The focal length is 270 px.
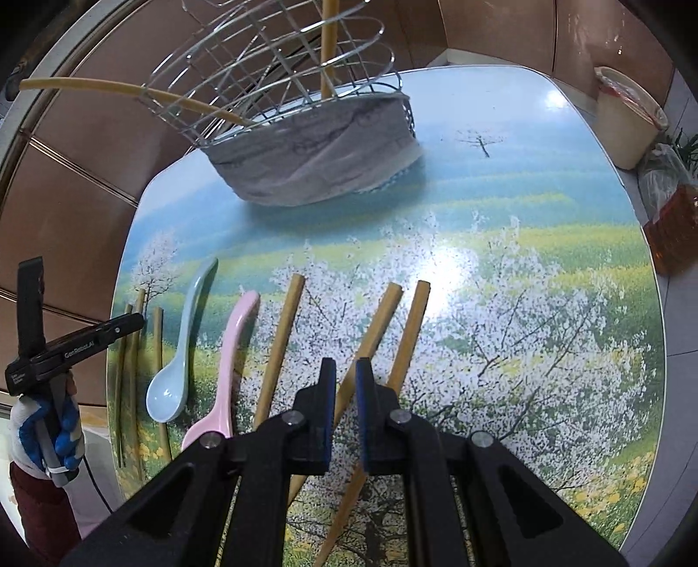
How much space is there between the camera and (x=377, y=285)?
0.16 metres

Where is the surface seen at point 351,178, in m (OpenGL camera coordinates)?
(0.004, 0.069, -0.150)

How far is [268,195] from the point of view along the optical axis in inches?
6.26

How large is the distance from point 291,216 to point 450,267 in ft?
0.40

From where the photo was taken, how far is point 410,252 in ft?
0.51

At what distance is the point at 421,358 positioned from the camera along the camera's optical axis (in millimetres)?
139

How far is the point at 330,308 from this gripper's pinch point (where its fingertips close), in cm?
4.7

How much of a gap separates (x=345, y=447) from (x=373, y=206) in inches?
6.07

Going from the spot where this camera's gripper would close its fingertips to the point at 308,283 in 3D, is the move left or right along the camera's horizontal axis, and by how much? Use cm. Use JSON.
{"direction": "left", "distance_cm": 2.6}

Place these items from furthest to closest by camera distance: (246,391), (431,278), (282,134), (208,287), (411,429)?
(208,287)
(246,391)
(431,278)
(282,134)
(411,429)

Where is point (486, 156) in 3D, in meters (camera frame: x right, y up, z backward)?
(0.100, 0.098, -0.154)

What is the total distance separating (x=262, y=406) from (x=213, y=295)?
0.10 metres

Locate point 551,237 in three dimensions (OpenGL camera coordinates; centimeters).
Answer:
(12.6, 3.4, -12.6)

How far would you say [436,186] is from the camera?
0.530 feet

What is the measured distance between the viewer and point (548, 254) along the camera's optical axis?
0.12m

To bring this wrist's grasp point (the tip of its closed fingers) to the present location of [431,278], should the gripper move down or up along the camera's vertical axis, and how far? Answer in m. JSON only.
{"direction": "up", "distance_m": 0.045}

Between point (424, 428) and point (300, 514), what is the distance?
13.8cm

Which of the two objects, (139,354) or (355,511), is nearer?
(355,511)

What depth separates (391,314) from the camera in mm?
150

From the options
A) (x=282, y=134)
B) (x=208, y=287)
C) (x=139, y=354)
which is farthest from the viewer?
(x=139, y=354)

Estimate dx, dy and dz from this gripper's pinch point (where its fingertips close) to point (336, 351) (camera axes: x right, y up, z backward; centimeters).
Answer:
(-0.6, 0.3, -2.7)

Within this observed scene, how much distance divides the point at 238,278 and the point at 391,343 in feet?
0.42

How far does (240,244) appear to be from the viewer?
208mm

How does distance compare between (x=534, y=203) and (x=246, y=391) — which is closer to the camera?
(x=534, y=203)

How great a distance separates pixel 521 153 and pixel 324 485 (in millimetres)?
264

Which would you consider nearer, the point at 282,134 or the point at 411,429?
the point at 411,429

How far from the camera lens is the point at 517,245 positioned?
134 mm
